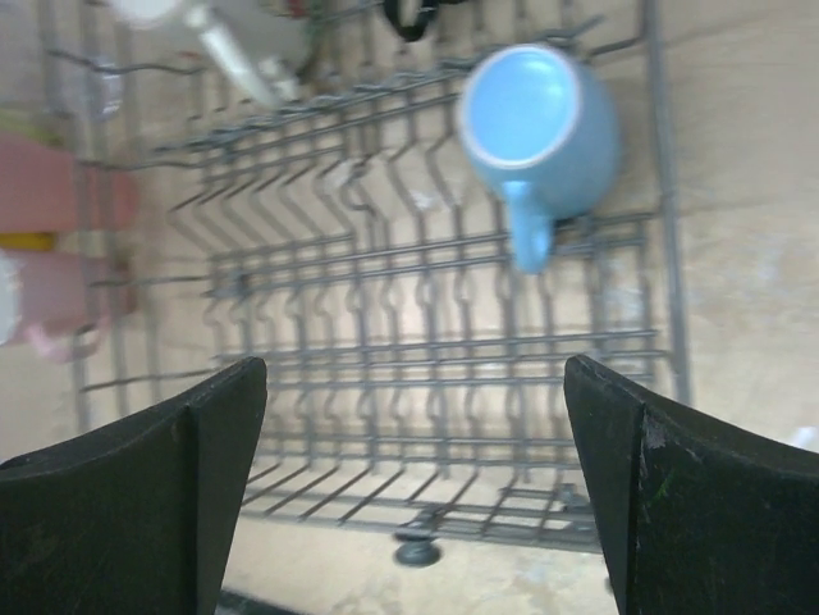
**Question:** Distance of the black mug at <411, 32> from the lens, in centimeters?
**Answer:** 32.9

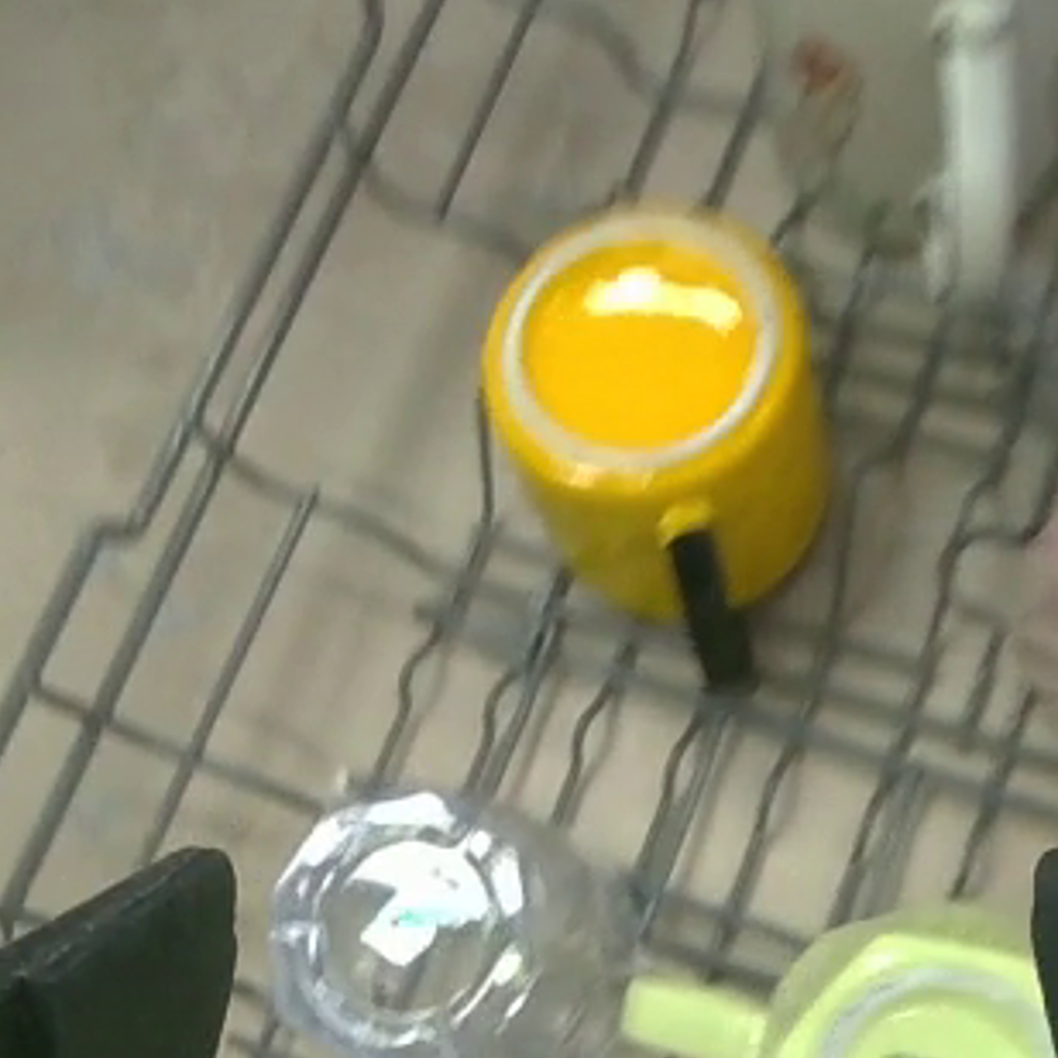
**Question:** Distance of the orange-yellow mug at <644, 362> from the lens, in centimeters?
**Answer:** 33.5

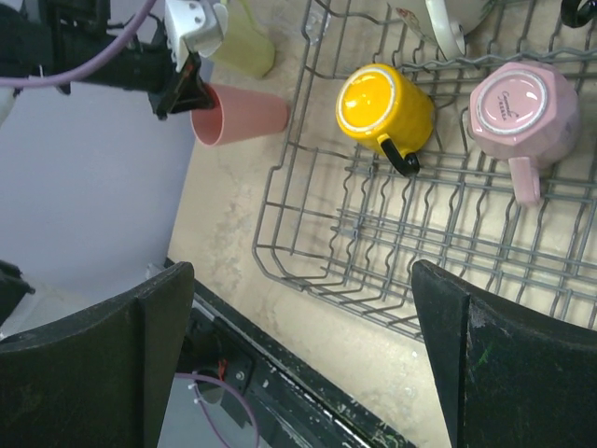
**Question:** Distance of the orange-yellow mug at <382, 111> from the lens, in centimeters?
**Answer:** 37.5

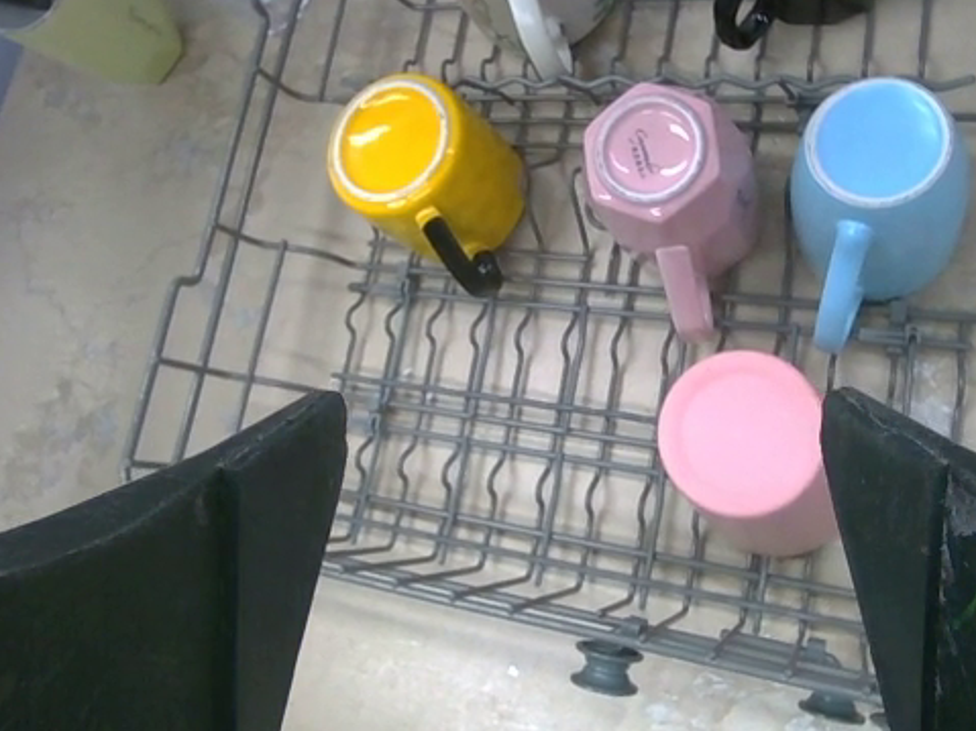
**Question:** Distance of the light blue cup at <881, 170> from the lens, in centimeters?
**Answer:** 32.1

